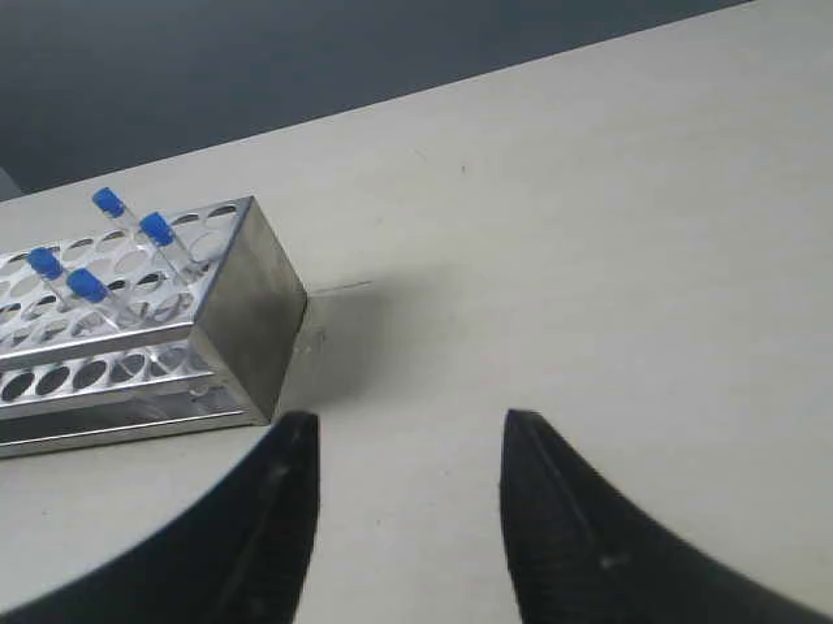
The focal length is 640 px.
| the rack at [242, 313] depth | 14.0 inches. |
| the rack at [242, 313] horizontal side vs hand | Left. |
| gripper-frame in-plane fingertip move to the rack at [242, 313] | Left 3.6 inches, down 2.6 inches. |
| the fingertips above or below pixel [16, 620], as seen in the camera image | Above. |
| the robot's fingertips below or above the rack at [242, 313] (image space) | Below. |
